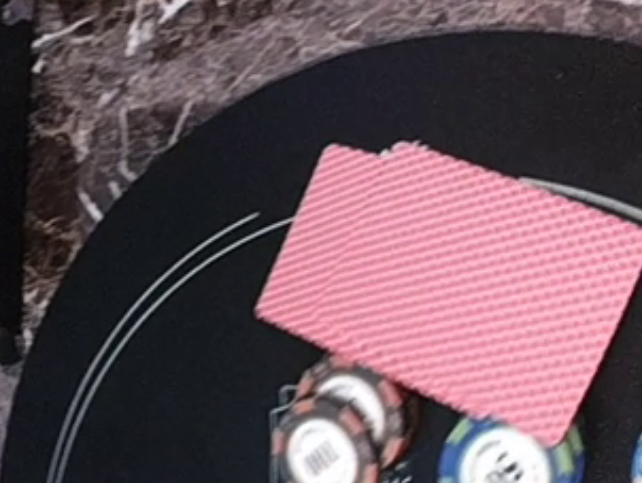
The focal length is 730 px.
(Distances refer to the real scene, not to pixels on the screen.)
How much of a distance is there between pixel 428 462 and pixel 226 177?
12.9cm

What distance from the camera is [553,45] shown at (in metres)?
0.207

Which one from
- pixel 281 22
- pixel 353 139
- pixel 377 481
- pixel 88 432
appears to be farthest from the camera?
pixel 88 432

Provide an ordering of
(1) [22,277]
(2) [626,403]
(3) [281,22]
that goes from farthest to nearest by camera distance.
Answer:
(1) [22,277], (3) [281,22], (2) [626,403]

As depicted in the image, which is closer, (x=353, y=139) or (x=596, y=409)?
(x=596, y=409)

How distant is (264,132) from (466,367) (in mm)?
117

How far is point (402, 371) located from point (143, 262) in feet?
0.441

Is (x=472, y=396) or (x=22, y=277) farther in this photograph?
(x=22, y=277)

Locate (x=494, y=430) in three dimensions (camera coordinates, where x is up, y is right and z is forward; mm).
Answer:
(-51, 49, 194)

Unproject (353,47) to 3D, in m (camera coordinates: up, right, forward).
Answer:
(0.067, 0.013, 0.249)

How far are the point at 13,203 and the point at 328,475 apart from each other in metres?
0.224

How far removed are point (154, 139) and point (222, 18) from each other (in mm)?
59

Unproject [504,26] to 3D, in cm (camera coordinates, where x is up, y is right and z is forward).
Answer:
(6.7, 5.9, 21.8)

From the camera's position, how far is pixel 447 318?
209mm

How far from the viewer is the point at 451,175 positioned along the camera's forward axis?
222mm

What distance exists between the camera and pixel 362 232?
0.762 ft

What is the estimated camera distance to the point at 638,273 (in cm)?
18.7

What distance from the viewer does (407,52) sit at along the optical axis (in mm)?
235

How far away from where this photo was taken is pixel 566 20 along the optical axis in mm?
207

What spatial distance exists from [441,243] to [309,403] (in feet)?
0.212

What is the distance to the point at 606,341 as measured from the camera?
7.33 inches

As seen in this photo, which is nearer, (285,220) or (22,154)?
(285,220)

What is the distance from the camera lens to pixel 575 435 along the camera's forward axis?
0.185m
